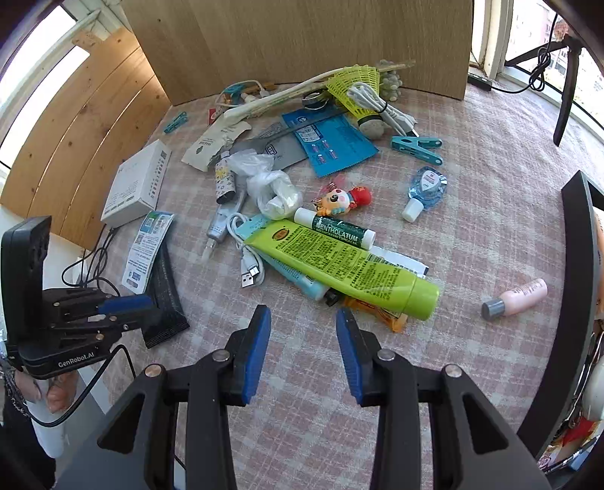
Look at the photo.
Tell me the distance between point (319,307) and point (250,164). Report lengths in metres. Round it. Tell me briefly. Point (319,307) and point (250,164) are 0.15 metres apart.
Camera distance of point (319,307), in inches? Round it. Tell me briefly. Point (319,307) appears at a camera distance of 7 inches.
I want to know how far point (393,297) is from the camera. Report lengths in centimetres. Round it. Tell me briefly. The depth of point (393,297) is 14 centimetres.
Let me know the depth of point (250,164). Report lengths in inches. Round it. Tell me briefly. Point (250,164) lies at roughly 8 inches from the camera.
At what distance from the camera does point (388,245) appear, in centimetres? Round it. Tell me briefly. Relative to the camera, point (388,245) sits at a depth of 18 centimetres.
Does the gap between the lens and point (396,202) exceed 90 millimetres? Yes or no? Yes
